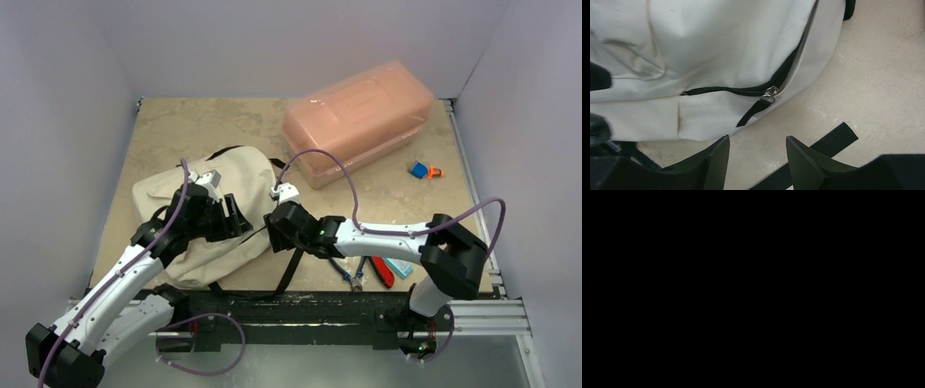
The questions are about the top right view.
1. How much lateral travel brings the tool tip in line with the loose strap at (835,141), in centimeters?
9.3 cm right, approximately.
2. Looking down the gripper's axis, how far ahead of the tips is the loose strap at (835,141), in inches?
Roughly 1.2 in.
